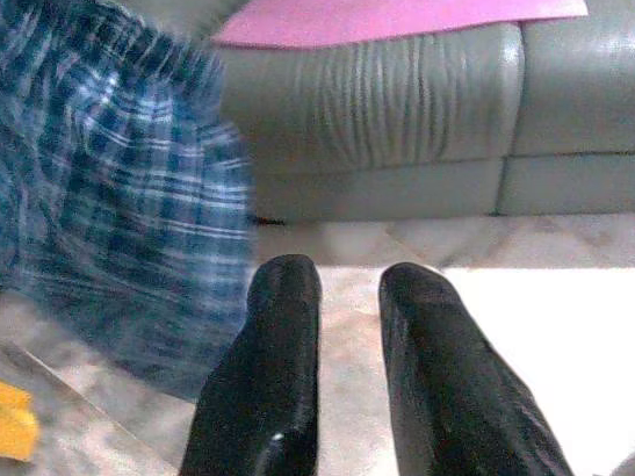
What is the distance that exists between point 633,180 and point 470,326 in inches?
37.82

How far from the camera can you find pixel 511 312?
0.849 meters

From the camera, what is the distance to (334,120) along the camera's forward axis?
765 millimetres

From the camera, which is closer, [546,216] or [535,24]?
[535,24]

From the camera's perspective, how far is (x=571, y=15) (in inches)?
28.38

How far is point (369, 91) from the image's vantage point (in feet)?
2.429

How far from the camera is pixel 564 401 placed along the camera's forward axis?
74.0 cm

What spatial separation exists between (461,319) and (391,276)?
0.79 inches

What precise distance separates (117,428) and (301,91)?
2.198 feet

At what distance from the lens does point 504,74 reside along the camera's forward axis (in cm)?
71.3

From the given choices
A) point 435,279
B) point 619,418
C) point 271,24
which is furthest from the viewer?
point 271,24

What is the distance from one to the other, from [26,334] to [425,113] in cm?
92.5

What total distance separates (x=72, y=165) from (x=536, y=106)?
0.703 m

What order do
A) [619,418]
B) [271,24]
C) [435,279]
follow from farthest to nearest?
[271,24], [619,418], [435,279]

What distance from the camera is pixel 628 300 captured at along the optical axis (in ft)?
2.721

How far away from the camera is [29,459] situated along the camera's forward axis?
82.0 cm

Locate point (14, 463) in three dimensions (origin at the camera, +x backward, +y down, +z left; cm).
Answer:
(-82.2, 40.6, 54.5)

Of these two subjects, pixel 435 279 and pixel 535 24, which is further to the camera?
pixel 535 24

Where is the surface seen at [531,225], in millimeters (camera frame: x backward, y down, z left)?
(-966, -24, -440)

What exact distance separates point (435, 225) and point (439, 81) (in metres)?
0.357

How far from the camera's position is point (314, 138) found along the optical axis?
2.593ft

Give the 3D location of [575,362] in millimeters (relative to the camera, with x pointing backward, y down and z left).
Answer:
(-777, 210, -432)

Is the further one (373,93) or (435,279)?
(373,93)
